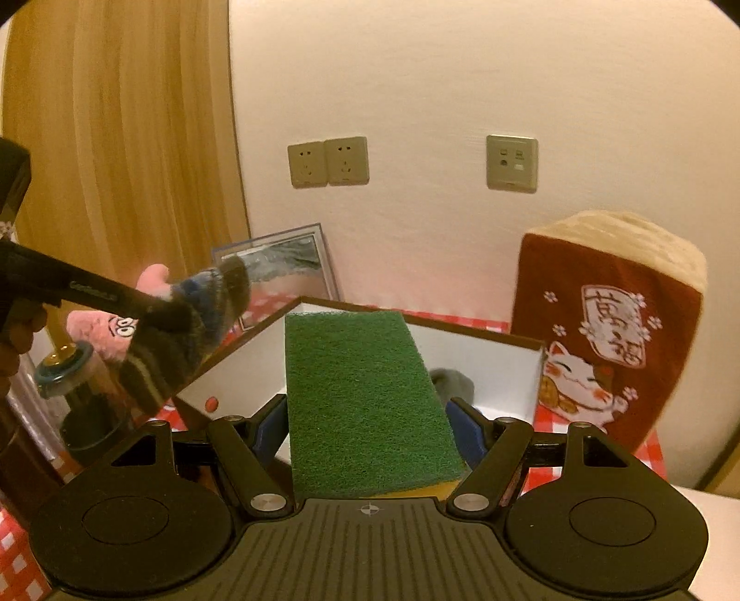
> I want the one farther from the camera, the box seen at column 486, row 335 or the red cat cushion seen at column 606, row 324. Tell me briefly.
The box is deeper.
> Judging by depth only, is the spot at pixel column 280, row 238 nearer to the viewer than the spot at pixel column 658, row 383?
No.
> Find out if the spot at pixel column 220, row 404 is farther than 20 centimeters from the camera
Yes.
> What distance separates the spot at pixel column 444, row 536 from the camera? Roughly is fine. Tell me briefly.
I'd estimate 5 centimeters.
> I need to know: is the spot at pixel column 279, row 351 over 40 centimeters from the camera?
Yes.
> Tell me the distance from the viewpoint to the spot at pixel column 273, row 274. Roughly is fine. Tell me briefly.
About 61 centimeters.
> Where along the depth axis is the spot at pixel column 319, row 335, counting from the camera? Roughly is fine. Tell me briefly.
It's about 17 centimeters away.
